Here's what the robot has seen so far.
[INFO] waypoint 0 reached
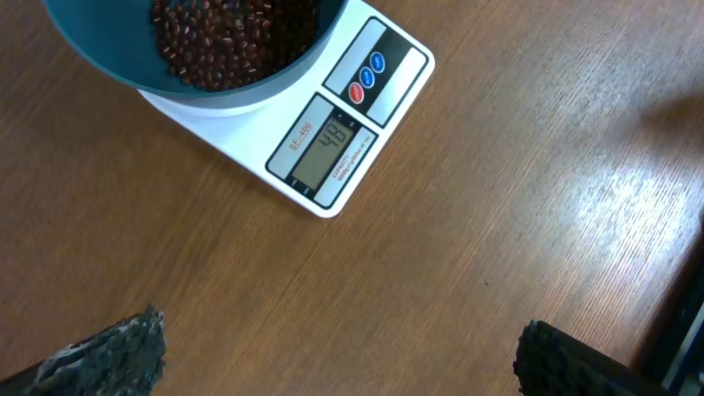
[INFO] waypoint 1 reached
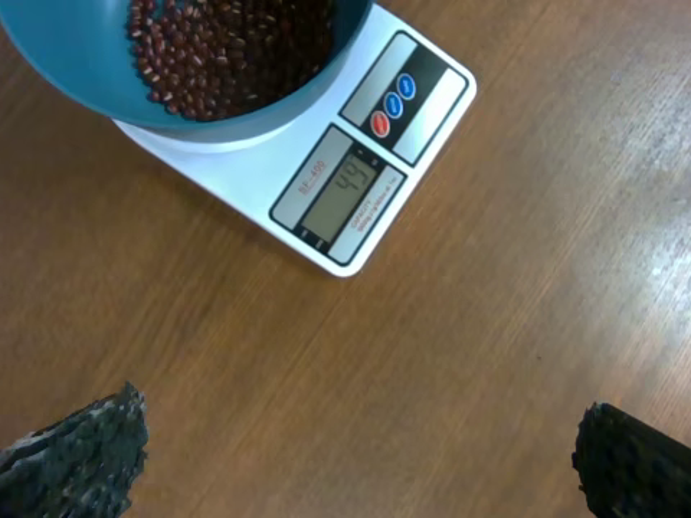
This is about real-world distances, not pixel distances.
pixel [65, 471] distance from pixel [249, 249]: 22.5 cm.
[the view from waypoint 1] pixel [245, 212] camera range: 27.4 cm.
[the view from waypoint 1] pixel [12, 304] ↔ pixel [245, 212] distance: 15.5 cm.
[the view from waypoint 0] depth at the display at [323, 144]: 27.9 cm.
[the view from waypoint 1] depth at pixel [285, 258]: 29.3 cm.
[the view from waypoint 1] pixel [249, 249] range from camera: 29.4 cm.
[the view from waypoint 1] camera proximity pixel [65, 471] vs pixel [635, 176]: Pixel [65, 471].
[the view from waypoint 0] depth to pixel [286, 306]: 28.1 cm.
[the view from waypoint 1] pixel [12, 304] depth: 29.1 cm.
